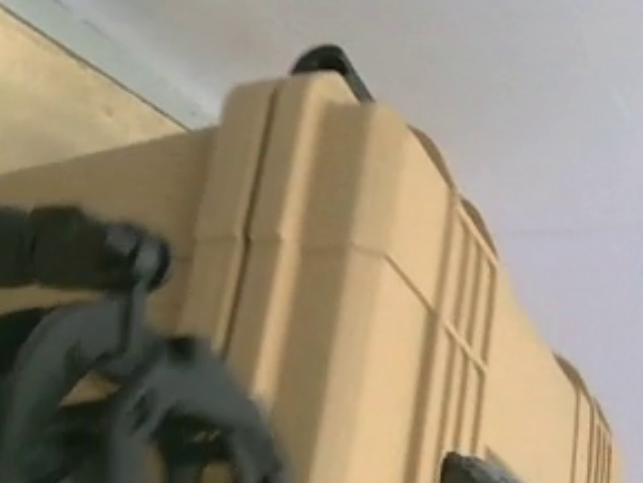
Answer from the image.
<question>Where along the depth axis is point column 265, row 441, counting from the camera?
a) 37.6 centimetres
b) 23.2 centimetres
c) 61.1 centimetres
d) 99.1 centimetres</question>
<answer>b)</answer>
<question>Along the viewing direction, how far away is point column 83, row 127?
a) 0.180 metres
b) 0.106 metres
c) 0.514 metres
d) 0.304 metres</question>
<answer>c)</answer>
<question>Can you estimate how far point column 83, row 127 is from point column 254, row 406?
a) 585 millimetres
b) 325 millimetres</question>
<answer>b)</answer>
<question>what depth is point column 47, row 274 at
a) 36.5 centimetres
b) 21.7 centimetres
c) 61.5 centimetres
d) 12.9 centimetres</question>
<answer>b)</answer>
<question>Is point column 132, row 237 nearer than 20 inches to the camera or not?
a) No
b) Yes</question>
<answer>b)</answer>
